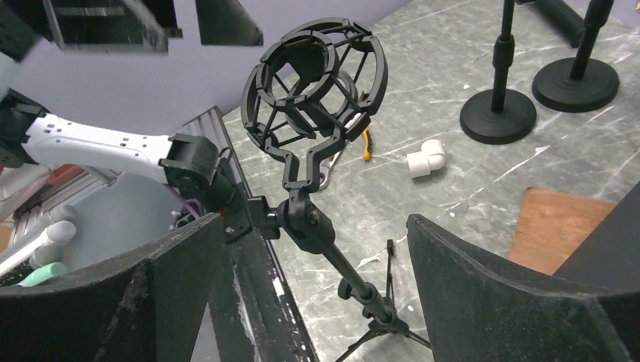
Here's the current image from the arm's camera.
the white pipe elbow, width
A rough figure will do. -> about 4 centimetres
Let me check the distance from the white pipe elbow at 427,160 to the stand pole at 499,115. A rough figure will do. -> about 14 centimetres
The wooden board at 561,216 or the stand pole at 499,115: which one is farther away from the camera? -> the stand pole
